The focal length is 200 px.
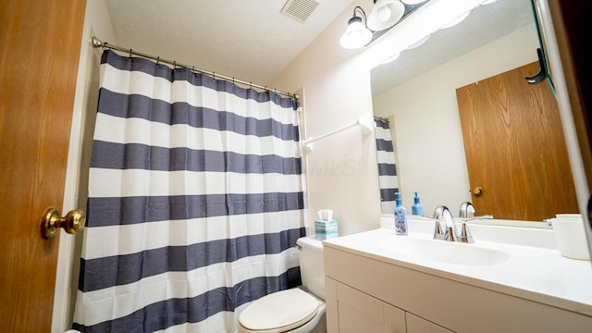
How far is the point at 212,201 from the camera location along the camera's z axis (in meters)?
1.30

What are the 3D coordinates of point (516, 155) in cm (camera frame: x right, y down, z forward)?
(82, -4, 74)

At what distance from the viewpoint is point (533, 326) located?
0.40m

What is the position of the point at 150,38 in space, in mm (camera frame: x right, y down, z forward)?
(-1115, -980, 1518)

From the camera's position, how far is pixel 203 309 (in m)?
1.17

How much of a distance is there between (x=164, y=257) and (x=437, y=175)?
1521 mm

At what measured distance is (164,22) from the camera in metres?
1.39

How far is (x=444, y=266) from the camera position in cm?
54

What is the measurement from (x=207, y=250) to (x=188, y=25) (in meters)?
1.56

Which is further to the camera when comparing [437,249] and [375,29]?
[375,29]

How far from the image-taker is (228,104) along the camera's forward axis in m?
1.46

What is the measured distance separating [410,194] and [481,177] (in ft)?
0.99

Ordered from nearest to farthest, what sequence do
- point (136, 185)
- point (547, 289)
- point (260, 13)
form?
point (547, 289)
point (136, 185)
point (260, 13)

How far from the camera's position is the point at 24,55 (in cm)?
34

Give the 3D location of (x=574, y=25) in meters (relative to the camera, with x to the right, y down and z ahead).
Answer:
(0.28, -0.14, 0.20)

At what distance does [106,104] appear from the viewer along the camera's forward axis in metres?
1.04

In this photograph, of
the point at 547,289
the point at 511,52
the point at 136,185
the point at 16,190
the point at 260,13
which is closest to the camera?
the point at 16,190

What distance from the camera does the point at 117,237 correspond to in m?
1.01

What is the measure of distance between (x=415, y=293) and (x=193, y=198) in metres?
1.20

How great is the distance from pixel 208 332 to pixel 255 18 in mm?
2038

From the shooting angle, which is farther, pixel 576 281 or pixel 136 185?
pixel 136 185

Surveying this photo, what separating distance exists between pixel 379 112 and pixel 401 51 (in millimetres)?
333

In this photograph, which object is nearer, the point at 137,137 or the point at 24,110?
the point at 24,110
